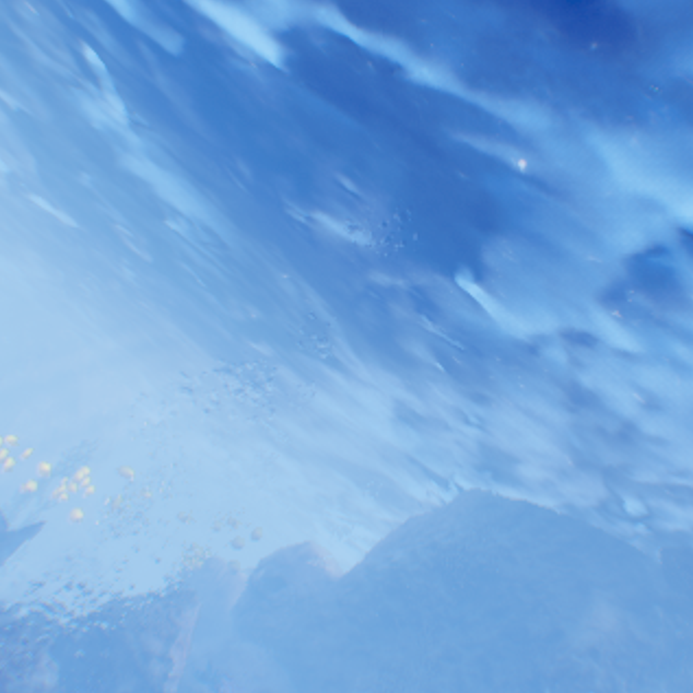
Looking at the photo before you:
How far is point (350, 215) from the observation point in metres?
14.6

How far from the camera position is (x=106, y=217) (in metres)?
25.0

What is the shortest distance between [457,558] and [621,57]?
56.8 ft

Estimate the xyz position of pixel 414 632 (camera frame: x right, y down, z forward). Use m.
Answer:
(2.20, 8.72, 21.62)

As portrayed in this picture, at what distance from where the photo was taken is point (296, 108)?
501 inches

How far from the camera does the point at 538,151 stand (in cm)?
975

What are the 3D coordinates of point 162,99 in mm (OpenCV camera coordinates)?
(-3888, -5399, 15643)

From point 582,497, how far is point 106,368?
41919 mm

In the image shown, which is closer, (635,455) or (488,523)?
(635,455)

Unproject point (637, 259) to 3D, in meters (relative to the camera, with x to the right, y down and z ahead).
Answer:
(4.48, -1.34, 10.18)

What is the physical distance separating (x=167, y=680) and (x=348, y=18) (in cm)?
1737

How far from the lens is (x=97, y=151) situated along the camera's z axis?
2058cm

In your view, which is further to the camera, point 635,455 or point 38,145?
point 38,145

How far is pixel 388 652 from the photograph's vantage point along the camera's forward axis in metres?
21.7

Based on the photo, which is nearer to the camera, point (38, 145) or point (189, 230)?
point (189, 230)

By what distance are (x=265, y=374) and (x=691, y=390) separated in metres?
19.4

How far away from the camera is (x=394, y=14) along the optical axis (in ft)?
31.0

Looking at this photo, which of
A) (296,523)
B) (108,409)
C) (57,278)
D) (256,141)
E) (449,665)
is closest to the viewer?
(256,141)

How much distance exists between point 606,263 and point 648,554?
1208 cm

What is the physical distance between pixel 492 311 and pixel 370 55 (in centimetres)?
581

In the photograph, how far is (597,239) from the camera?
10.4 m

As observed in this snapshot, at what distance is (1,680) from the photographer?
15619 mm

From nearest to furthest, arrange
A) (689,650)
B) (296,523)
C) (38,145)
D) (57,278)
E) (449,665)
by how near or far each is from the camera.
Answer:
(689,650), (449,665), (38,145), (57,278), (296,523)
